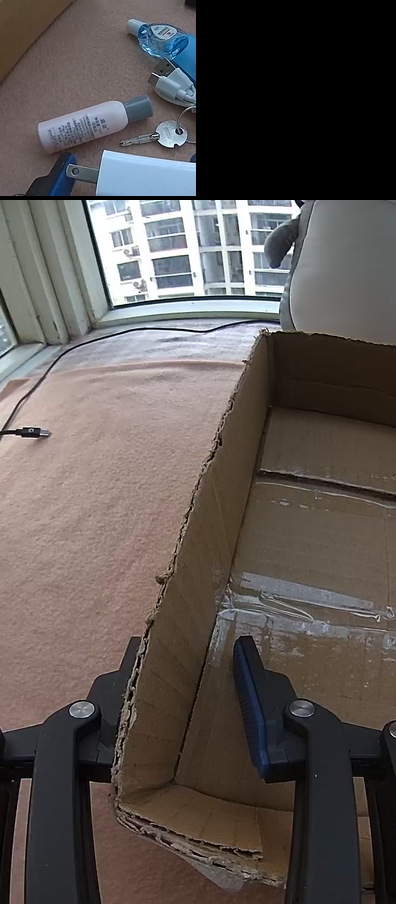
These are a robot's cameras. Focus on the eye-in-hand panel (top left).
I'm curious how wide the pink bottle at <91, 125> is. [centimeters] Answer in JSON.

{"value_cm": 2}

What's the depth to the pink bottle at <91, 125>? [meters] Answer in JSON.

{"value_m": 0.13}

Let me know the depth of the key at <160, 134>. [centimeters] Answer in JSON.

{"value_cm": 14}

